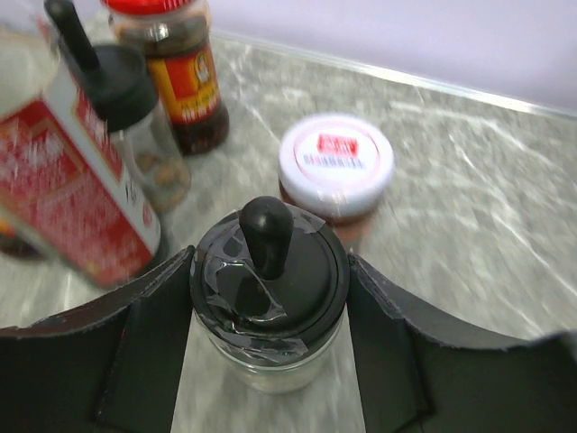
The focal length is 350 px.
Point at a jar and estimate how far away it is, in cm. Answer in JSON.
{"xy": [335, 158], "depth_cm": 18.4}
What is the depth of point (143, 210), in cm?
21.3
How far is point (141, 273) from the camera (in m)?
0.235
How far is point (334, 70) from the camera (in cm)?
38.1
